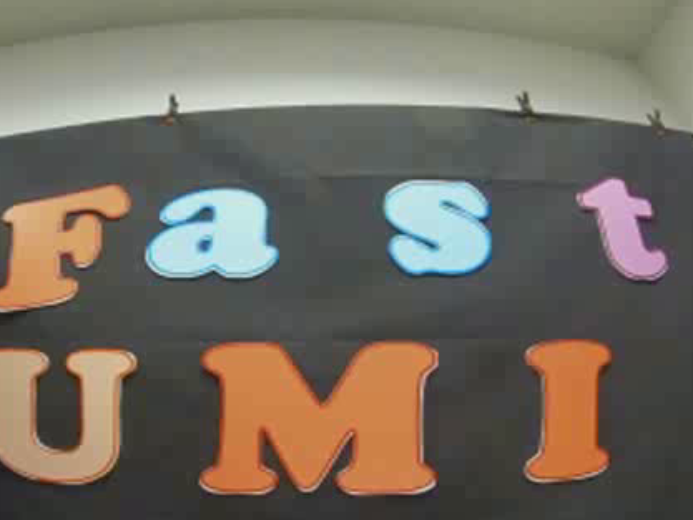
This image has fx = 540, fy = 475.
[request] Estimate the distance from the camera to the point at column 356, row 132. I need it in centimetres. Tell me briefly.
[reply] I'd estimate 87.2 centimetres.
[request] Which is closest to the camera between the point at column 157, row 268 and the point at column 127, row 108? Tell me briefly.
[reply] The point at column 157, row 268.
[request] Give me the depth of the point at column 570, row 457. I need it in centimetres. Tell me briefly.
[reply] About 71.1 centimetres.
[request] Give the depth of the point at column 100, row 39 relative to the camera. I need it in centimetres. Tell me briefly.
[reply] Close to 140.2 centimetres.
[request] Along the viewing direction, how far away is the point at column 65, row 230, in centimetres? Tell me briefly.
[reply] Looks like 77.3 centimetres.
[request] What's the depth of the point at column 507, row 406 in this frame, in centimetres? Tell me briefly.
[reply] 72.9 centimetres from the camera.
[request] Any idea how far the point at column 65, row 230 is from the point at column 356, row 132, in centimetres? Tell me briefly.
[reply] Just about 51.3 centimetres.
